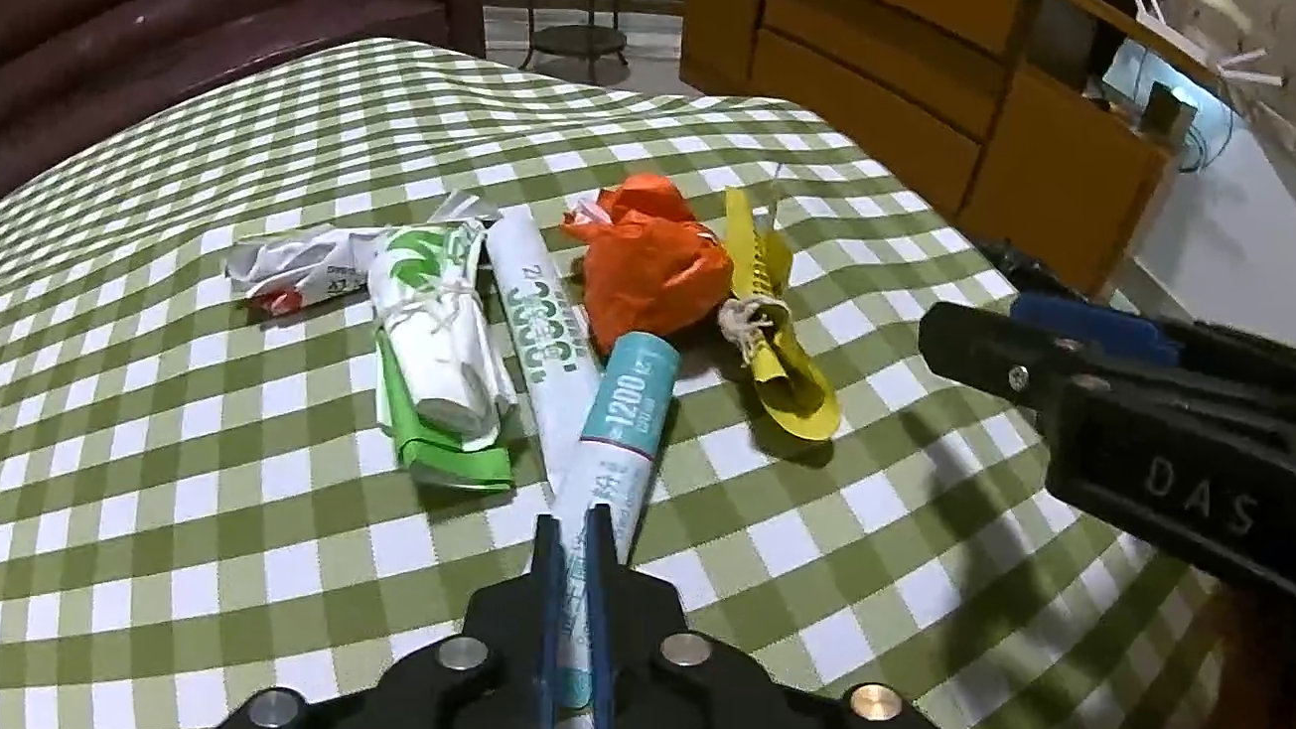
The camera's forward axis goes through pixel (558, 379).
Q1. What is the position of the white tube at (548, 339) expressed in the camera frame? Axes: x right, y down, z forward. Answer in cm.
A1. -0.6, -1.1, 16.7

